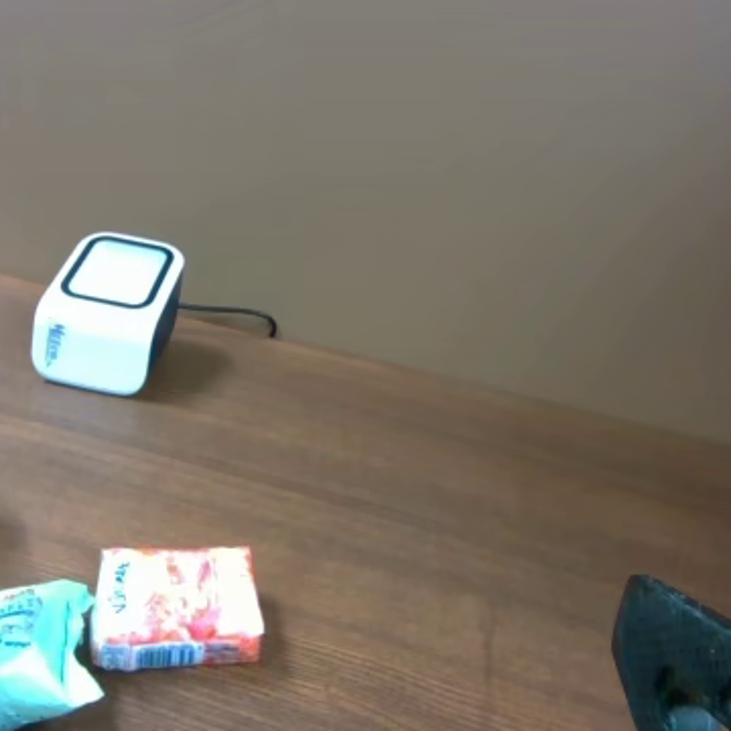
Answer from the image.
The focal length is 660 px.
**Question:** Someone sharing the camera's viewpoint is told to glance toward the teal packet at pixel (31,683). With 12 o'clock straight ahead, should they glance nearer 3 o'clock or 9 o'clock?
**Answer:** 9 o'clock

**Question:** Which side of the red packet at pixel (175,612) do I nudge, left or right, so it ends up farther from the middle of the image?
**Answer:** Right

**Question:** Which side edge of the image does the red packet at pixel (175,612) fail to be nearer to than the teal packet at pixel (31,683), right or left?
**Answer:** Left

